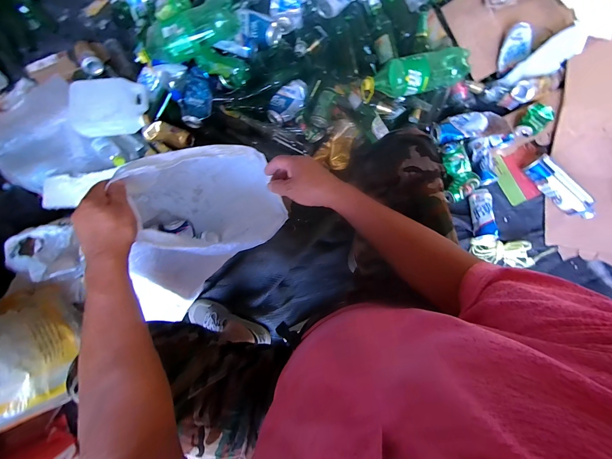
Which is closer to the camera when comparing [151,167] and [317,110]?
[151,167]

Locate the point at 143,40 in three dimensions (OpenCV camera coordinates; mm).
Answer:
(-547, -637, 924)

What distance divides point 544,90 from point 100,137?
4.765ft

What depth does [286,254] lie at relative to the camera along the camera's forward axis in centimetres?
88.0

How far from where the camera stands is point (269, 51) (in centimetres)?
88.2

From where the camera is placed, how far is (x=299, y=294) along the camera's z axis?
35.41 inches

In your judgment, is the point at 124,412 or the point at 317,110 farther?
the point at 317,110

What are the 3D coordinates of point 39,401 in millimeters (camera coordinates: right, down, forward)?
(-655, 422, 675)

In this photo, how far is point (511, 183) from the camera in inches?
37.33

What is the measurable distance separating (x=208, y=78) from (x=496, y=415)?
3.496 feet

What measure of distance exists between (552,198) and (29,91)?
1.902 meters

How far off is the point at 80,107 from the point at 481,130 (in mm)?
1252

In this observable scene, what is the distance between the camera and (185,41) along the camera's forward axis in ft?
2.570

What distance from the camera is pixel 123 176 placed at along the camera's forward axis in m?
0.439

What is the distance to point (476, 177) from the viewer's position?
0.899 meters

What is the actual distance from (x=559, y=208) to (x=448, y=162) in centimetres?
40.5

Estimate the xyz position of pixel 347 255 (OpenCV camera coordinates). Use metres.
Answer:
(0.137, 0.087, 0.911)

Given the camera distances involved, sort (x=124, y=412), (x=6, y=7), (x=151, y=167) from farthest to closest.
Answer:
(x=6, y=7), (x=151, y=167), (x=124, y=412)

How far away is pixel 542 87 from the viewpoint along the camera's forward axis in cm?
89.7

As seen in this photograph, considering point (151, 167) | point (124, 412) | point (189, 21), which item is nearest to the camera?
point (124, 412)

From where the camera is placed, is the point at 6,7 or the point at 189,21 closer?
the point at 189,21

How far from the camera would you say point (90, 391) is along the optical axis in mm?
295

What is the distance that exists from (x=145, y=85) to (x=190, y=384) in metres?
0.966
